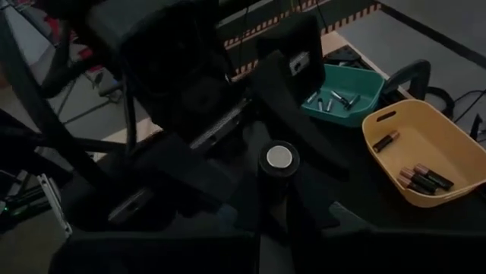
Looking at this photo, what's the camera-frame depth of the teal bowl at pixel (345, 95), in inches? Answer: 19.9 inches
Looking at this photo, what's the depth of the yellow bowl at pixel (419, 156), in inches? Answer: 15.0 inches
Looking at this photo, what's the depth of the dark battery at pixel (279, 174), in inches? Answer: 3.2 inches
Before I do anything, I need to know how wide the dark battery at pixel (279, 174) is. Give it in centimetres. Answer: 1.3 centimetres
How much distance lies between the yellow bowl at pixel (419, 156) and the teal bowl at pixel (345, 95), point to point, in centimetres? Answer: 18.3 centimetres
